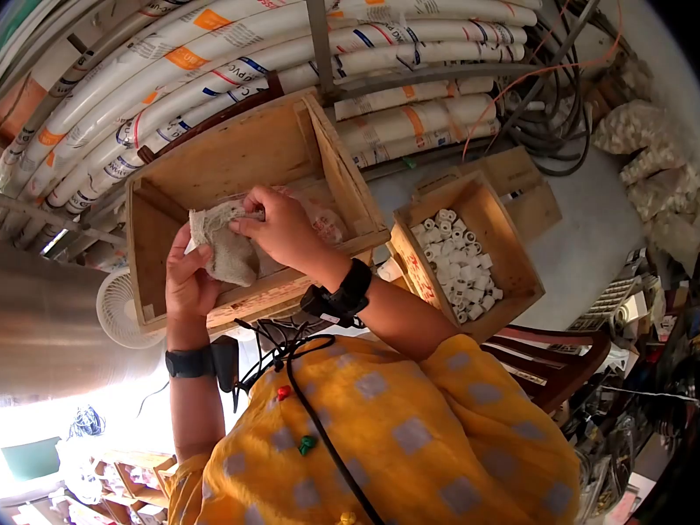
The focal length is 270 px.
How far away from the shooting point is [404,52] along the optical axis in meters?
0.605

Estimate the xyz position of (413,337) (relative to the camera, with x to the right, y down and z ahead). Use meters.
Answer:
(0.077, 0.089, 0.308)

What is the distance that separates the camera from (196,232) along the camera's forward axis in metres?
0.276

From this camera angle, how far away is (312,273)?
0.970 feet

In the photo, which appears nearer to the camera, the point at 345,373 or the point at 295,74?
the point at 345,373

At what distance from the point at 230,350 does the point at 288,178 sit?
17.96 inches

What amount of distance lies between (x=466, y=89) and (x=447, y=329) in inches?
42.43

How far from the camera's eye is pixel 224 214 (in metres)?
0.293

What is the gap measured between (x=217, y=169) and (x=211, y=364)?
39.2 centimetres

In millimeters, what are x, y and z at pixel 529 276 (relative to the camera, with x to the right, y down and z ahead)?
(521, 40, 655)

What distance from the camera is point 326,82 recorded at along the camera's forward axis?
2.001 ft

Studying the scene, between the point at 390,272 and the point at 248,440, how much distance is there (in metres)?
0.698

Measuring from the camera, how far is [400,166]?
136.7 cm

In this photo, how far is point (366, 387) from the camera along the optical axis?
224mm

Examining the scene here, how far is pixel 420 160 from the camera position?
1.329m

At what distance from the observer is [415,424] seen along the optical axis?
179 mm

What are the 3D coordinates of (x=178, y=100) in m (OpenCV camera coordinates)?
(-0.434, -0.423, 0.498)

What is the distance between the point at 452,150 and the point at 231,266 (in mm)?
1332

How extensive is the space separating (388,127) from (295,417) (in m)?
1.159
